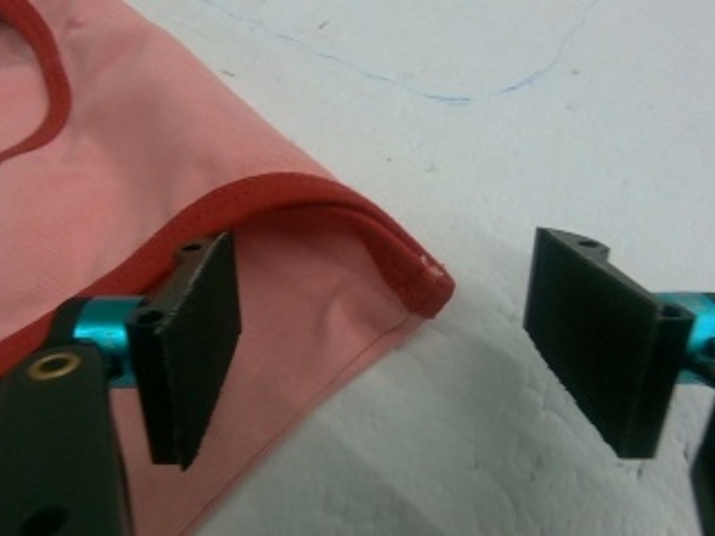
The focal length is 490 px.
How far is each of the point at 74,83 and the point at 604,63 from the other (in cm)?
16.8

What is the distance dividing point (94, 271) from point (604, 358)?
0.10 m

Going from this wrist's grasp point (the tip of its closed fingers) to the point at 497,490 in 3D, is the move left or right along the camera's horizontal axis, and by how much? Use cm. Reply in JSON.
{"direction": "right", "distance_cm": 2.4}

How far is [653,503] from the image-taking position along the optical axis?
95 mm

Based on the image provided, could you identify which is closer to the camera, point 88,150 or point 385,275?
point 385,275

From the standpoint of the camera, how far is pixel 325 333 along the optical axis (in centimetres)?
11.3

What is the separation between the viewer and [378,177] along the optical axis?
13.8 centimetres

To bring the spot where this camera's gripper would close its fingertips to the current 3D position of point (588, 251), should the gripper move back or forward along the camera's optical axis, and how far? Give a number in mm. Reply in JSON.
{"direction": "back", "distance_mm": 30}

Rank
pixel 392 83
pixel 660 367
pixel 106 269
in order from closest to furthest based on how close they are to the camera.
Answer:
pixel 660 367
pixel 106 269
pixel 392 83

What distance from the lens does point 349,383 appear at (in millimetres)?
109

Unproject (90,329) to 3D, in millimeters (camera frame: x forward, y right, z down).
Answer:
(69, -39, 9)

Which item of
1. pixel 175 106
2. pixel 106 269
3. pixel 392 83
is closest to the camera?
pixel 106 269

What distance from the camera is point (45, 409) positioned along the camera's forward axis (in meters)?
0.05

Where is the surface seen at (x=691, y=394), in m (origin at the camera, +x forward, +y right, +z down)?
(0.099, 0.066, 0.025)

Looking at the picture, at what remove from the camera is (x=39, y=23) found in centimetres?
15.4

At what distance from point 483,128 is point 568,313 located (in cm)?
8.0

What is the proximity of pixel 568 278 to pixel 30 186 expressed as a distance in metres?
0.14

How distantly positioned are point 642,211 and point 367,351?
0.08m

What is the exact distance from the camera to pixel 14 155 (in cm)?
13.8

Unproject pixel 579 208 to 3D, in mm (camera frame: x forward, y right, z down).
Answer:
(131, 59, -16)

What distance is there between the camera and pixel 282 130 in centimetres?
14.8

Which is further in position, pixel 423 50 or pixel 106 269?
pixel 423 50

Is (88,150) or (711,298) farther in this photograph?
(88,150)

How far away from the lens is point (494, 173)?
13.8cm

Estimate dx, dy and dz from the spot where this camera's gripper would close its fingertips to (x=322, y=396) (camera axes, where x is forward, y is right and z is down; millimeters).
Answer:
(-5, -11, 22)

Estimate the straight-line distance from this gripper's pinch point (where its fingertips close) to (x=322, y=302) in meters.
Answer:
0.01

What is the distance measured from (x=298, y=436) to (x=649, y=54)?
0.16m
